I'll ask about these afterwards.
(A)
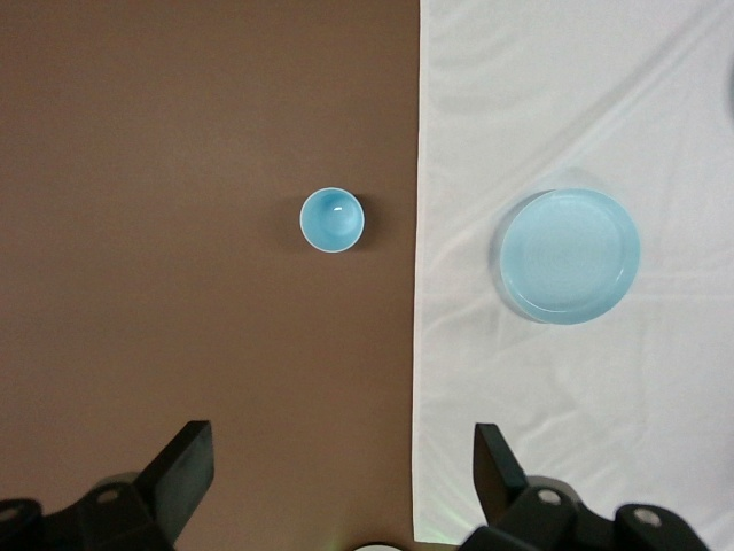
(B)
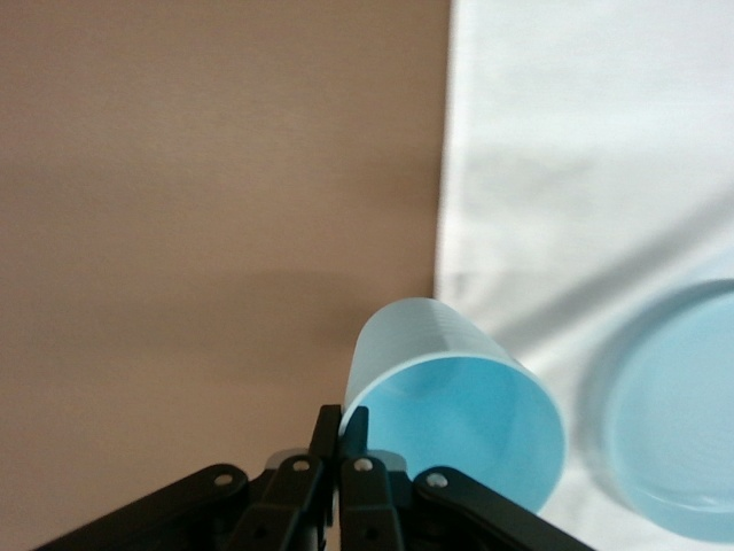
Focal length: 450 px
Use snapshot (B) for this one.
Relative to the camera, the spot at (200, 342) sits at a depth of 0.292 metres.
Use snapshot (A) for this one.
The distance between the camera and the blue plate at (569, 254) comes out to 0.597 metres.
